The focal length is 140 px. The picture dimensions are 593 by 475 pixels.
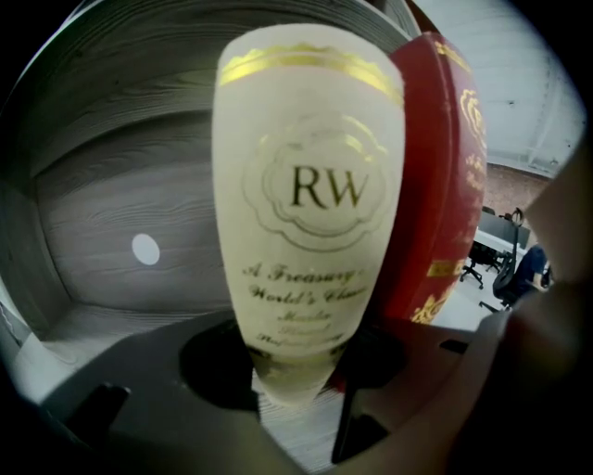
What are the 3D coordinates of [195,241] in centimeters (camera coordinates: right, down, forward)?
(-13.5, 0.6, 16.3)

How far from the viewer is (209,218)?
16.1 centimetres

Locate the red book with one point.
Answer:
(435, 186)

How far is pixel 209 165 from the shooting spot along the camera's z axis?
14.0 centimetres

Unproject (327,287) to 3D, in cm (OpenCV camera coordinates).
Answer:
(1.0, 1.6, 4.3)

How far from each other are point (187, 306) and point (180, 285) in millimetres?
43

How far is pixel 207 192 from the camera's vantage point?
0.149 meters

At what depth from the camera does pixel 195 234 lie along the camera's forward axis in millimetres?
160

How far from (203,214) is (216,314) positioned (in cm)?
15.7

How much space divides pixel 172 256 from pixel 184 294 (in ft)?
0.217

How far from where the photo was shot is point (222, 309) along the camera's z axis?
201 millimetres

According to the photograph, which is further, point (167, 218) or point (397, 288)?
point (167, 218)

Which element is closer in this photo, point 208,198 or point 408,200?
point 408,200

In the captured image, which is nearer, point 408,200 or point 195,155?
point 408,200

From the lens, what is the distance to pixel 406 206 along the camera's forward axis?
5.0 centimetres

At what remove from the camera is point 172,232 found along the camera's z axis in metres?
0.149

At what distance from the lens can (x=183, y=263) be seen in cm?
16.5

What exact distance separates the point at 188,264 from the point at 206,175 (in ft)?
0.407
